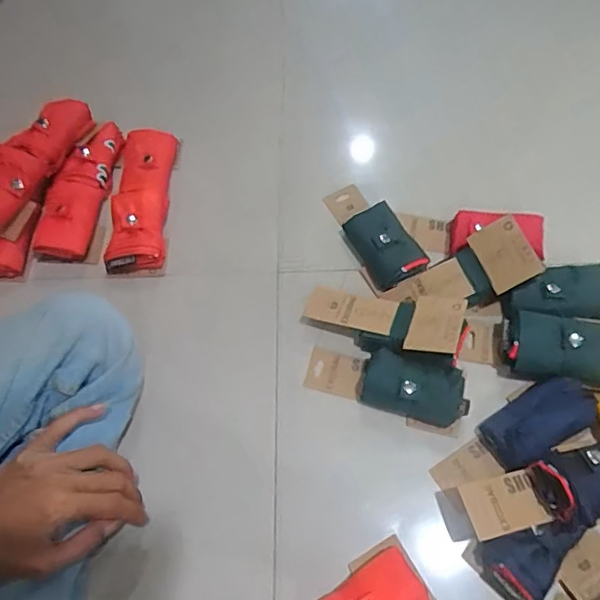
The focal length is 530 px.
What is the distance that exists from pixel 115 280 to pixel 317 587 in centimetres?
38.9

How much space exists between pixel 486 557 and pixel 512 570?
0.022 meters

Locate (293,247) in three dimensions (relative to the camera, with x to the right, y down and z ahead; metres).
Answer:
(-0.008, -0.061, 0.607)

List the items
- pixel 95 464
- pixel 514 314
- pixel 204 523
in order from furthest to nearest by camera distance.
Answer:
pixel 514 314, pixel 204 523, pixel 95 464

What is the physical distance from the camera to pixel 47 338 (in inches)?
18.05

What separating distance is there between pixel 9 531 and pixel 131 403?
15.0cm

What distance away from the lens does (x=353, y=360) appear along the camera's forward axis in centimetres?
54.6

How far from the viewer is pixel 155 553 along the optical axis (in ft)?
1.557

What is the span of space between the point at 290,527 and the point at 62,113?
56.9 centimetres

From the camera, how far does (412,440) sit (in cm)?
51.0

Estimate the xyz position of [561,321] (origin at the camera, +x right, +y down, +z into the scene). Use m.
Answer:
(0.254, 0.021, 0.512)

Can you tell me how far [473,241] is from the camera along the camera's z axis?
0.555 meters

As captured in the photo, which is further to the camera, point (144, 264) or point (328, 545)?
point (144, 264)

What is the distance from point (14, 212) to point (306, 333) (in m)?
0.384

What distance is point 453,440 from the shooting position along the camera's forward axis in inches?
19.93

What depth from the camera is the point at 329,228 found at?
617 millimetres

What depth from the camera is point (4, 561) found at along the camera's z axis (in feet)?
1.265

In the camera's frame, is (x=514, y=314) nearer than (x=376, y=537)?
No

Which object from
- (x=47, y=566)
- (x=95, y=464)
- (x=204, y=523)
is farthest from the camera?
(x=204, y=523)

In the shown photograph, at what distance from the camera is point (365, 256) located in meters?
0.579

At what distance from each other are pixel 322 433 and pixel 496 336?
20.7cm

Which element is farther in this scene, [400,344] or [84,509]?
[400,344]

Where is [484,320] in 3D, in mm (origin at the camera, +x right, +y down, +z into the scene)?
(195, 21, 556)
